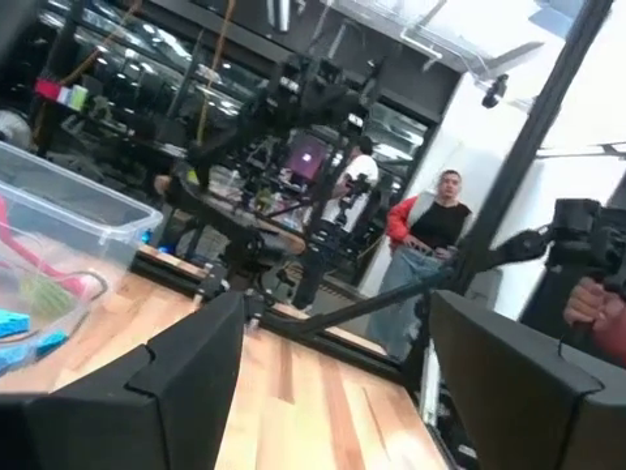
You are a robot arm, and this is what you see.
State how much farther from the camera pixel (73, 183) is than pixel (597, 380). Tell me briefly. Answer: Close to 0.49m.
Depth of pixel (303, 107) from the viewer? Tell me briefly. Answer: Roughly 0.66m from the viewpoint.
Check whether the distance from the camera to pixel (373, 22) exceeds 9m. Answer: no
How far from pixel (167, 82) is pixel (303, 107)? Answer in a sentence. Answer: I get 4.41m.
